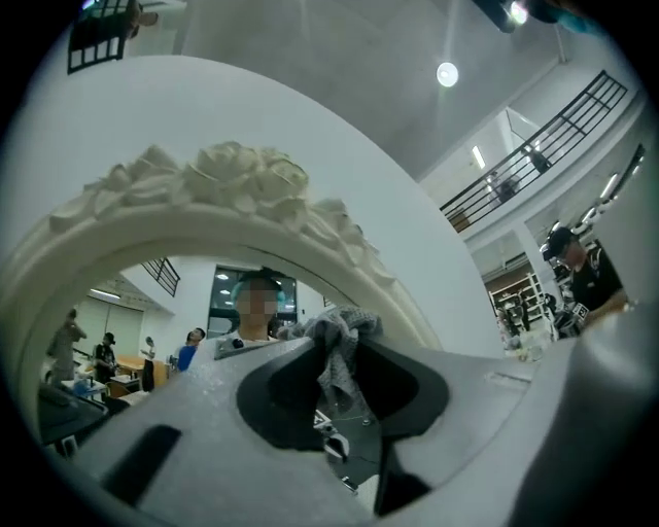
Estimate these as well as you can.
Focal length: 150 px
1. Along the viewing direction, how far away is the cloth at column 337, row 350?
100 millimetres, roughly.
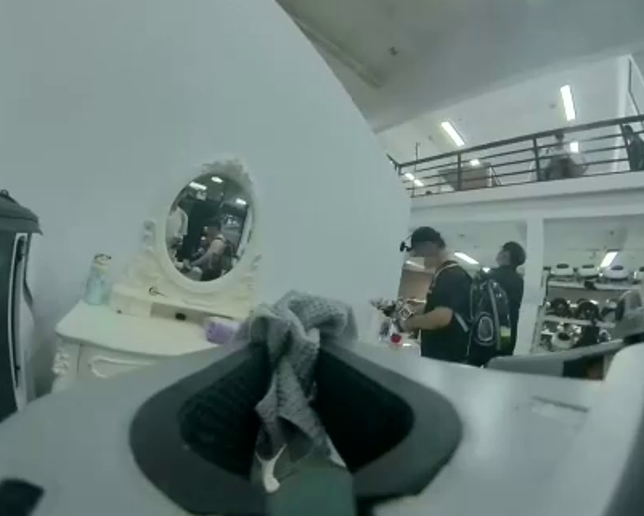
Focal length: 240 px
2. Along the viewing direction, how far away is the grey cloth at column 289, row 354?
106 millimetres, roughly.
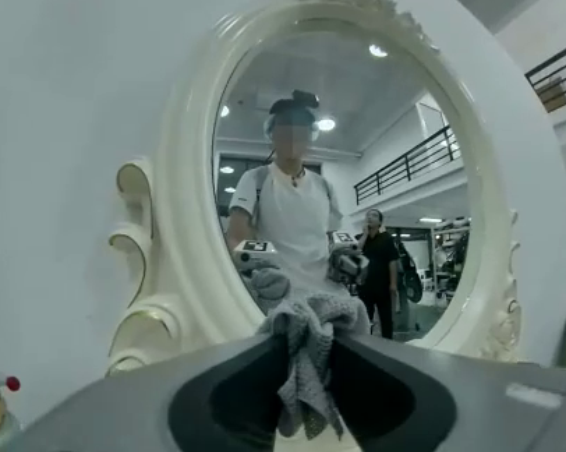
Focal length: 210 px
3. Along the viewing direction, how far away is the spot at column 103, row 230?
155 millimetres, roughly.
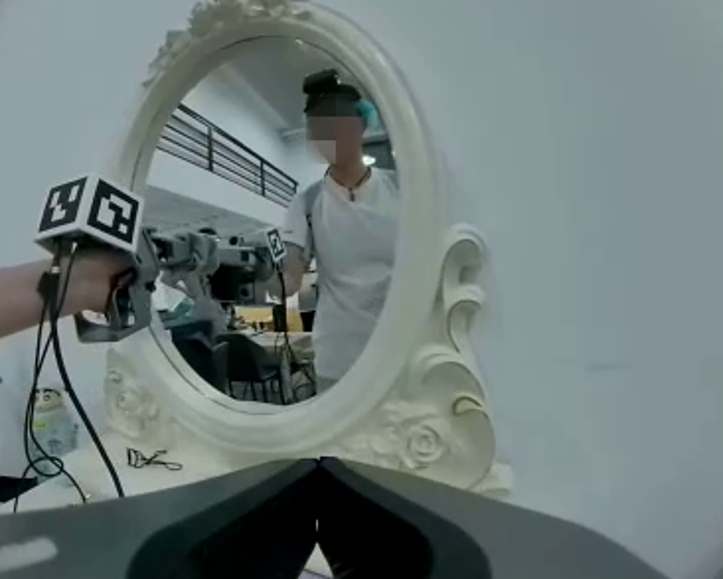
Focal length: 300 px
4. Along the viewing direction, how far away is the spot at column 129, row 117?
383 millimetres, roughly.
